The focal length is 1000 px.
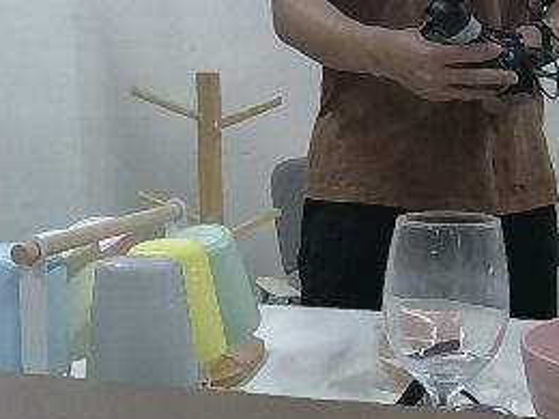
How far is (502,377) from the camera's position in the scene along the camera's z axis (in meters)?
0.88

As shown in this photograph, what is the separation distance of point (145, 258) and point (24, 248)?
76mm

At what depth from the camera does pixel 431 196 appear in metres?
1.44

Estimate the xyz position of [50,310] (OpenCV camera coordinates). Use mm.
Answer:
(-153, 68, 673)

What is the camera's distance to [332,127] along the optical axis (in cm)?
149.4

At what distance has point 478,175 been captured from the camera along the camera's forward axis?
1.44 metres

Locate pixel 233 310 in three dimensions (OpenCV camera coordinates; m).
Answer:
(-0.036, 0.078, 0.773)

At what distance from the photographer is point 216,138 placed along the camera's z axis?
103.4 cm

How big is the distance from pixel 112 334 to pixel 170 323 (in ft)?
0.12

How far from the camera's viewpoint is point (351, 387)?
91.3cm

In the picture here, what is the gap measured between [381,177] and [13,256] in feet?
2.85

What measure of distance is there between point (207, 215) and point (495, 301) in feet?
1.64

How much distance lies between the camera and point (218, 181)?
40.99 inches

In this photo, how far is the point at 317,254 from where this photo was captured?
59.16 inches

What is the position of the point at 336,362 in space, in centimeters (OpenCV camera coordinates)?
(5.7, 15.4, 99.9)

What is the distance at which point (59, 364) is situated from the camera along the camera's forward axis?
2.265ft
